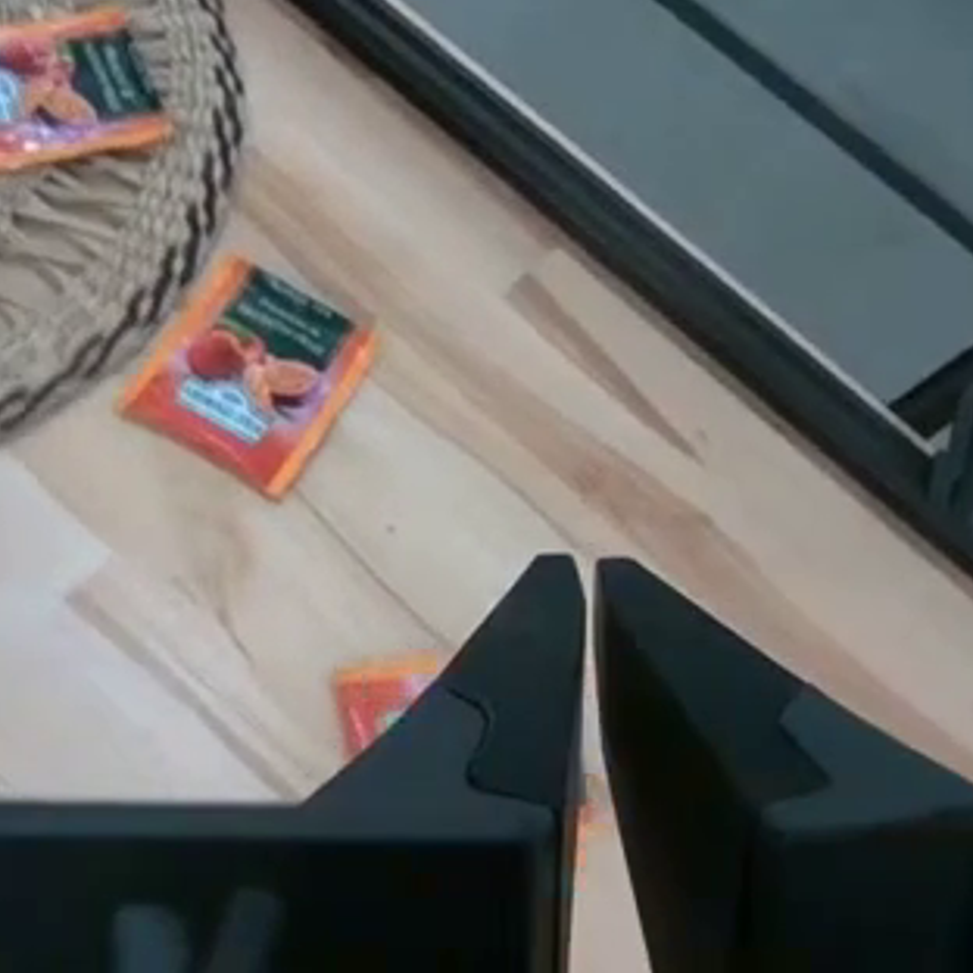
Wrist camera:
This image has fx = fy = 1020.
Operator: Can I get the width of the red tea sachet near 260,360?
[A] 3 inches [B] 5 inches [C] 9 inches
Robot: A
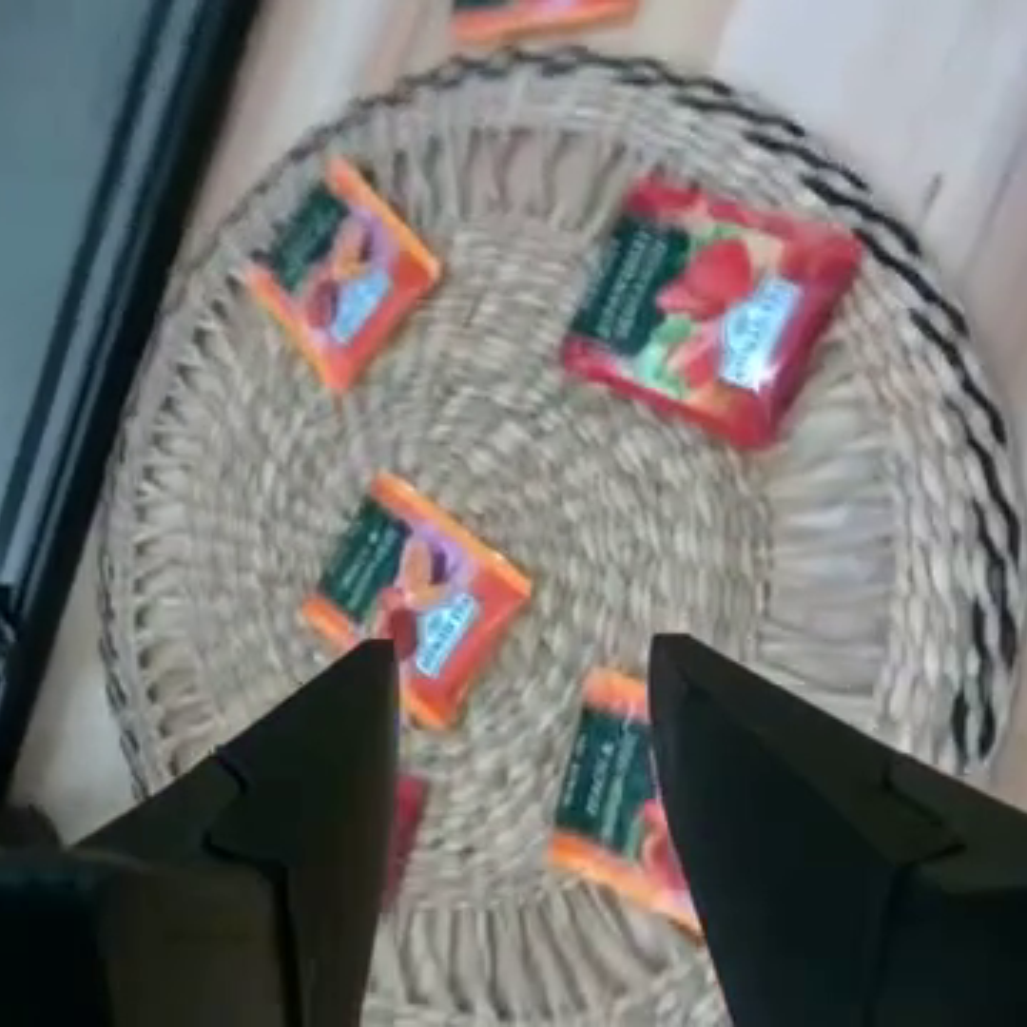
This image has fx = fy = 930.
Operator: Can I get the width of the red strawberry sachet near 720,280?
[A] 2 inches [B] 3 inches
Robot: B
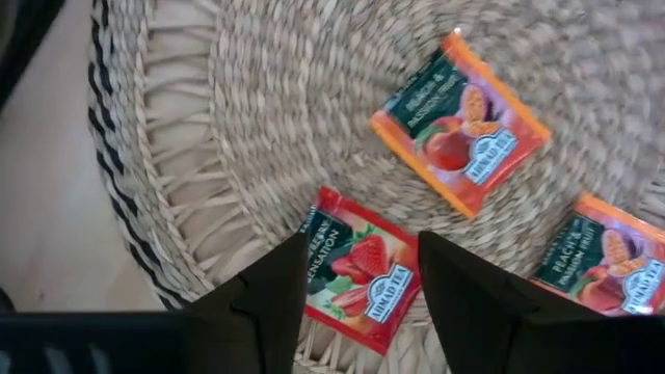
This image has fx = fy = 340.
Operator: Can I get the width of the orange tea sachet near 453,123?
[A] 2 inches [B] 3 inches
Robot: B
